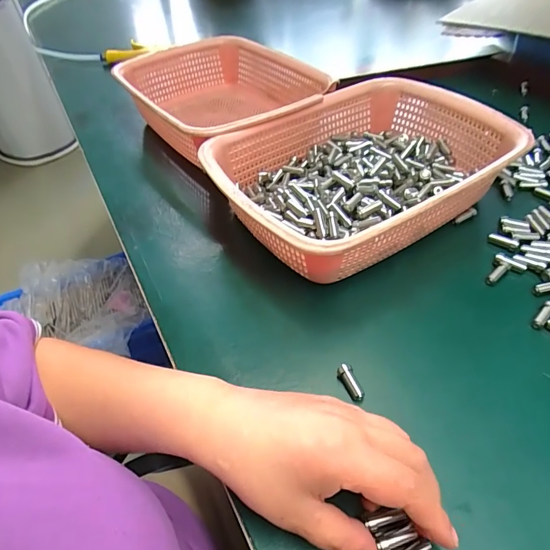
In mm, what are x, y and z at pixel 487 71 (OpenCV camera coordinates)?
(331, -316, 632)

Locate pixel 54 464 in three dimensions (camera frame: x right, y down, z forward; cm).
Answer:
(-11.0, 9.4, 20.2)

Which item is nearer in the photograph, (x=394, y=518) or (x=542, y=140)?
(x=394, y=518)

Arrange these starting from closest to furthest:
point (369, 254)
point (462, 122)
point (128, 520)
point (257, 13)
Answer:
1. point (128, 520)
2. point (369, 254)
3. point (462, 122)
4. point (257, 13)

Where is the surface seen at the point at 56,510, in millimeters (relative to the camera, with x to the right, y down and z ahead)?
(-98, 106, 183)

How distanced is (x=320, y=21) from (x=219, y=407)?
1.159m

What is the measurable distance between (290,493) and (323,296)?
18.5 centimetres

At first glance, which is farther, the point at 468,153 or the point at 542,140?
the point at 542,140

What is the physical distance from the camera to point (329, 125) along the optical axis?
1.622 feet

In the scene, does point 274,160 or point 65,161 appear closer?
point 274,160

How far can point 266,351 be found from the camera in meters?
0.330

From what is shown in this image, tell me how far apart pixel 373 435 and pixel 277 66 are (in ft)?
1.823

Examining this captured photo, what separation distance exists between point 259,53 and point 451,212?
15.93 inches

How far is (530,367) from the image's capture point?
30.8cm

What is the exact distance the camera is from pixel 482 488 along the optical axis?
0.835ft

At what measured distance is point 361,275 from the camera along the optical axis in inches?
14.81

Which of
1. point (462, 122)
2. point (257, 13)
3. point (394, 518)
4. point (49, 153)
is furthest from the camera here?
point (49, 153)

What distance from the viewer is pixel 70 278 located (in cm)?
116.3

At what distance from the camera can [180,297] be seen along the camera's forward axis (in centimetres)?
37.6

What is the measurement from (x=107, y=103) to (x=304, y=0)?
2.219 ft

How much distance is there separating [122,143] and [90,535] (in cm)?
54.3

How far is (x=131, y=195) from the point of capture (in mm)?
511

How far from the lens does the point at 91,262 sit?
1178 millimetres
